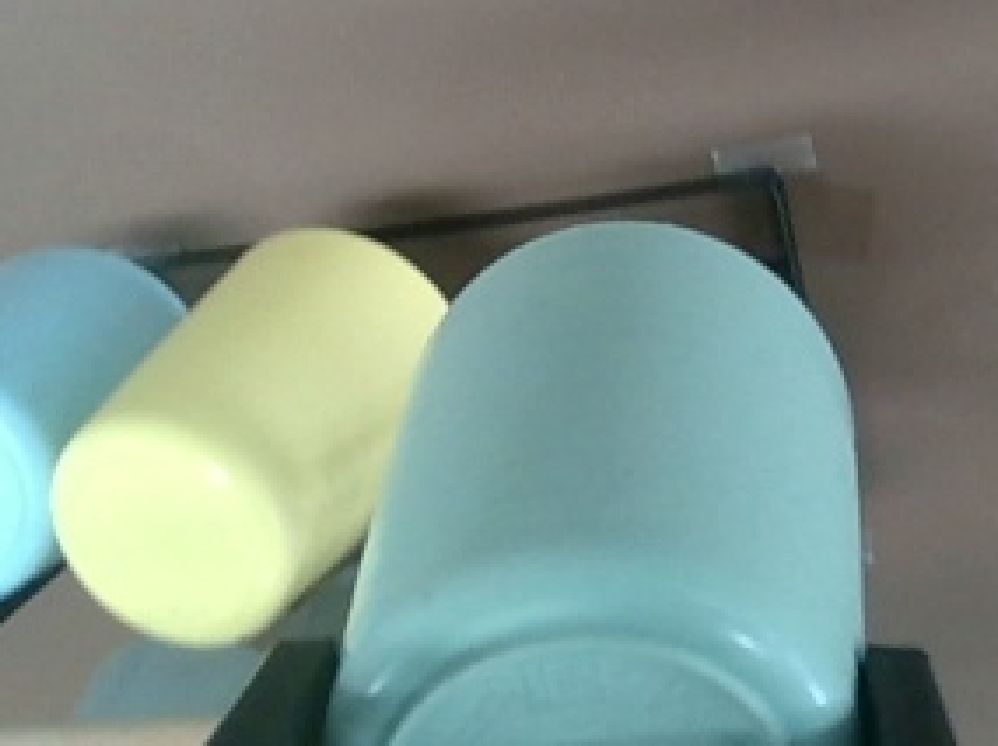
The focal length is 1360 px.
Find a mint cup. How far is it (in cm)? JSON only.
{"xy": [611, 600], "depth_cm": 13.4}
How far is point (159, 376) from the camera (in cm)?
29.5
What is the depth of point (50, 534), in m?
0.299
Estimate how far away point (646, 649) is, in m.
0.132
